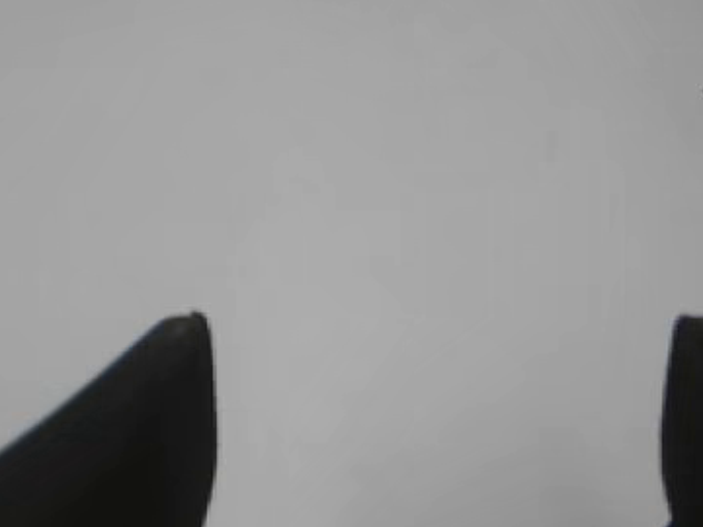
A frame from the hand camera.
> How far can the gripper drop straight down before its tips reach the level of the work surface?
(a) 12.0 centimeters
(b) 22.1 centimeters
b
